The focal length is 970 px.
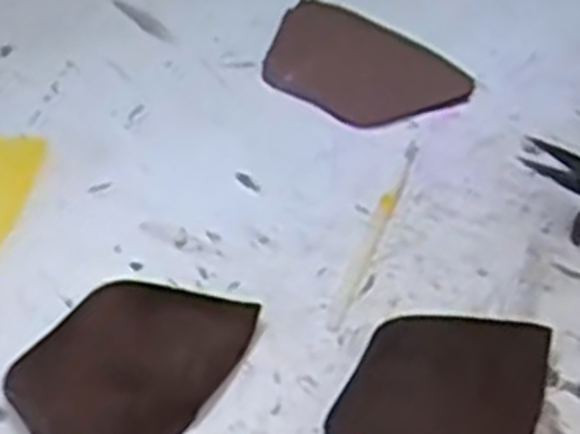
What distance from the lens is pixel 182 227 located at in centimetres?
45.0

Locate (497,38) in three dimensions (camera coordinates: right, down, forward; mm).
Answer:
(118, -102, 549)

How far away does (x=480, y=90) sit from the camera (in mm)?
530

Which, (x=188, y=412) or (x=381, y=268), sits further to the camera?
(x=381, y=268)

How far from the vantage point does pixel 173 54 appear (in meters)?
0.551

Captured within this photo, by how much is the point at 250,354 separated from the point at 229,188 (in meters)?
0.098

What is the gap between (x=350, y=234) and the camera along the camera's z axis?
449mm

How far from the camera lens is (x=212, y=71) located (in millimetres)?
538

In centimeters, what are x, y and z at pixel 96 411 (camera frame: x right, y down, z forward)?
(-7.4, 7.4, 37.4)

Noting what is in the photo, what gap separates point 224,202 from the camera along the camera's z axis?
0.461 metres

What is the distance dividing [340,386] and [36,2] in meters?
0.324

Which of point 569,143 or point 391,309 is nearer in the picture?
point 391,309

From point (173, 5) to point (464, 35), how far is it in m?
0.175

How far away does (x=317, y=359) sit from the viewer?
0.401 meters

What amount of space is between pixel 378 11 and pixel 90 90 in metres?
0.178

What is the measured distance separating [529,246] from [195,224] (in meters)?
0.154

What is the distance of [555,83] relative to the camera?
535 millimetres

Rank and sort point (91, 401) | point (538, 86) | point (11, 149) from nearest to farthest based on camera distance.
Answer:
1. point (91, 401)
2. point (11, 149)
3. point (538, 86)

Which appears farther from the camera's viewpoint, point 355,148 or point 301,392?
point 355,148

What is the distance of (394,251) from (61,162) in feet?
0.558

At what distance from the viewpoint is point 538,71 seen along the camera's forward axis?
0.541m

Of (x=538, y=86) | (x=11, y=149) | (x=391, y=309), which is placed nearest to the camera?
(x=391, y=309)

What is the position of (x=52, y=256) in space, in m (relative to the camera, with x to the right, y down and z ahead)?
(-0.107, 0.018, 0.438)
